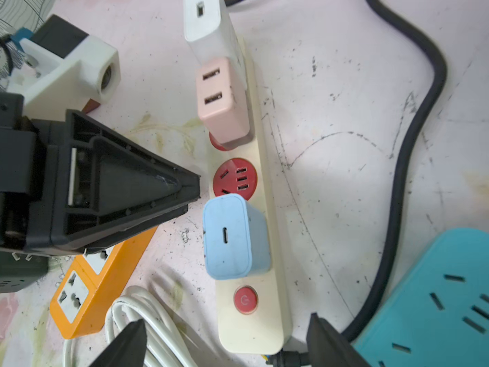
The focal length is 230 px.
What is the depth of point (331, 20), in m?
0.210
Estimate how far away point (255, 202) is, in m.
0.170
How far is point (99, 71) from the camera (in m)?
0.157
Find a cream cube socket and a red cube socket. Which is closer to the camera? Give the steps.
Cream cube socket: pixel (221, 90), depth ≈ 14.7 cm
Red cube socket: pixel (235, 177), depth ≈ 18.0 cm
Comparison: 14.7 < 18.0
Closer to the camera: cream cube socket
